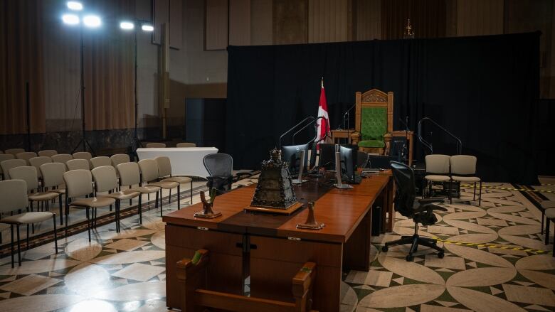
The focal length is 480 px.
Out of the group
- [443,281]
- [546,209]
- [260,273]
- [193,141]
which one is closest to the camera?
[260,273]

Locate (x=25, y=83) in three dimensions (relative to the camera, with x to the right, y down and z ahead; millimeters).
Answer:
(-5130, -1480, 9836)

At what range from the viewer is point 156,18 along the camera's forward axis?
14055 millimetres

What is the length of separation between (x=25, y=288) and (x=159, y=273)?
116 cm

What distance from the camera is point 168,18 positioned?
48.1 feet

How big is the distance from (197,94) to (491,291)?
12908 millimetres

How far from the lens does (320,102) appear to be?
1188cm

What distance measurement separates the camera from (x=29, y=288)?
4.25 meters

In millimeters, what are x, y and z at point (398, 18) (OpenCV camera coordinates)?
(3437, -3934, 13742)

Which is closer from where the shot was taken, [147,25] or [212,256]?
[212,256]

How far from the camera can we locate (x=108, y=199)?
6.14 m

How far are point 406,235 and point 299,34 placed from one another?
1004 centimetres

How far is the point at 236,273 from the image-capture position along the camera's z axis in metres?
3.55

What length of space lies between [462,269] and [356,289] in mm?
1302

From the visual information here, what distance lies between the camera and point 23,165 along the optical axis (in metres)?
7.42

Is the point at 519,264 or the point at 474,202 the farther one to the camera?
the point at 474,202

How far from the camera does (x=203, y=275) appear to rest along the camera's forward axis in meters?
3.59

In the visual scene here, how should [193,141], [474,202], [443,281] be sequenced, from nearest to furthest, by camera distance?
[443,281] < [474,202] < [193,141]

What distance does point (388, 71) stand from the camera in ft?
39.2

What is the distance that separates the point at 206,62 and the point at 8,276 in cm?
1194

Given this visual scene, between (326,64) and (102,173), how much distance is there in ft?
24.6

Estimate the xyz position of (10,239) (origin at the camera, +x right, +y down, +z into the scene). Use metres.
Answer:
(-3.19, 1.00, 5.77)

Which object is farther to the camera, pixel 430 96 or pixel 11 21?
pixel 430 96
